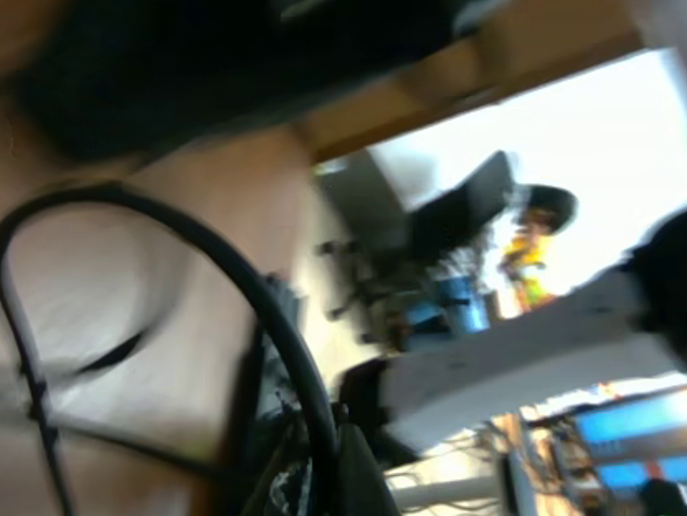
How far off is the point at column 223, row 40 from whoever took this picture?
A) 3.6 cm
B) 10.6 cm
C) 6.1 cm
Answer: B) 10.6 cm
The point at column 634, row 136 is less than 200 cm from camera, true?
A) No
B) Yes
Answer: A) No
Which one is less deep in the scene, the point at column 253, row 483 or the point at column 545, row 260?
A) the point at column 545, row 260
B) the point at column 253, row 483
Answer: B) the point at column 253, row 483
